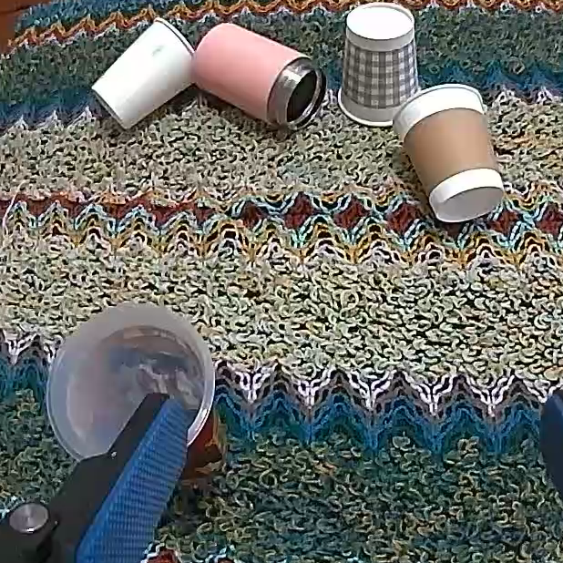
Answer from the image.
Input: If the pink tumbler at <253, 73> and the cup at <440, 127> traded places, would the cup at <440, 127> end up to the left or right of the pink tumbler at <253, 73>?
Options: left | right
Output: left
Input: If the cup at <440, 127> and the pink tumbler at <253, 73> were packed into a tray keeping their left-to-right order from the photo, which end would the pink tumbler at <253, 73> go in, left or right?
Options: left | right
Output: left
